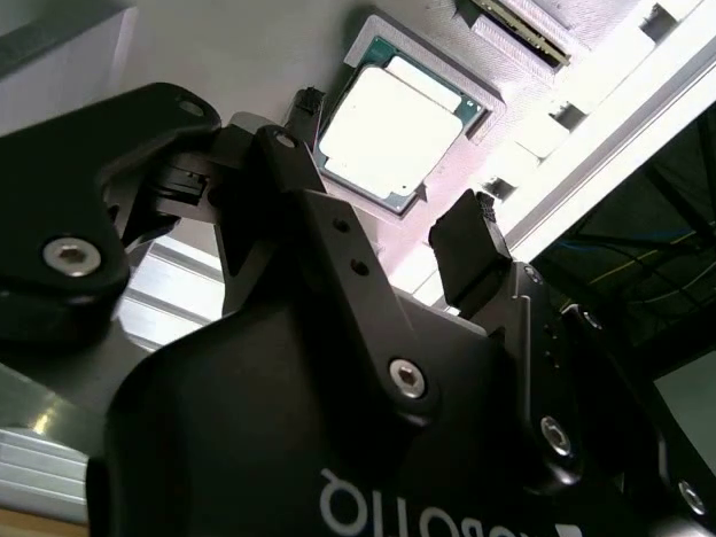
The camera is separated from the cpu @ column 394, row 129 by 16.7 cm.
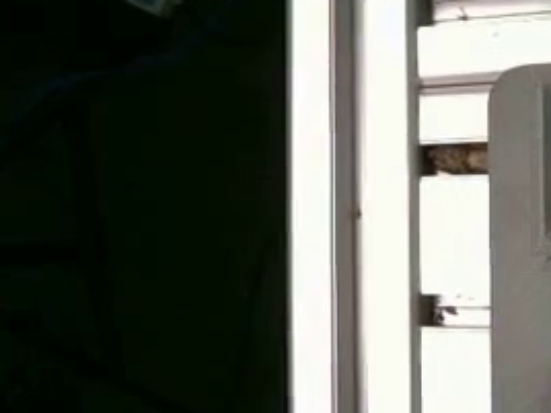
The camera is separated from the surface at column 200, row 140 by 107.0 cm.
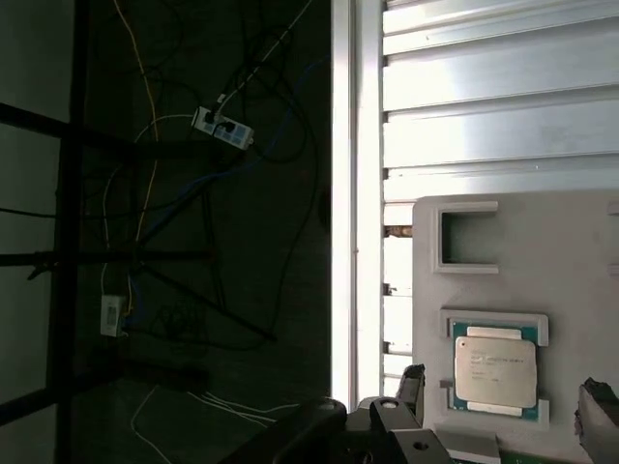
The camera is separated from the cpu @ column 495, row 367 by 20.3 cm.
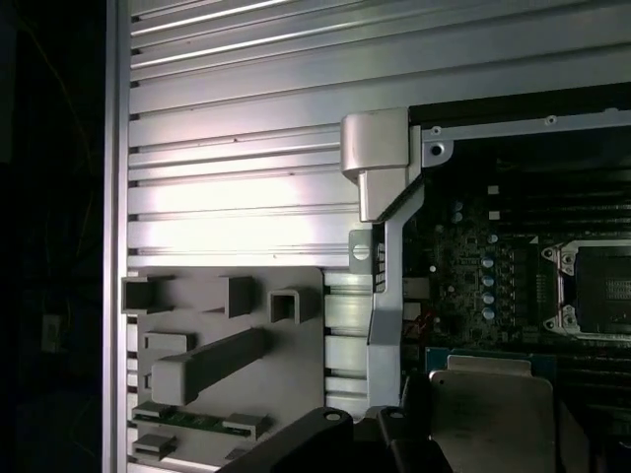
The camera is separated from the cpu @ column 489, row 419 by 11.4 cm.
